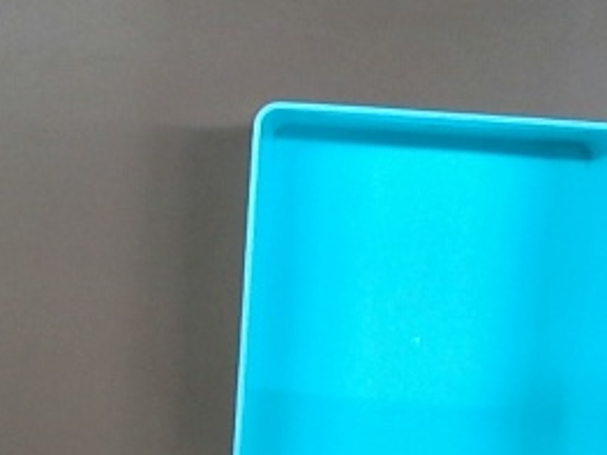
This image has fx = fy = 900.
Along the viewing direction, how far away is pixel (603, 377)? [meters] 0.597 m
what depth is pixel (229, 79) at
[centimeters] 61.8 cm
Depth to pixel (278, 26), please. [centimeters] 61.6 cm
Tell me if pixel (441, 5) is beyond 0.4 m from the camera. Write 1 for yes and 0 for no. 1
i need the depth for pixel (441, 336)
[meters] 0.638 m
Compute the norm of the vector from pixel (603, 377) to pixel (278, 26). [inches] 12.6 in
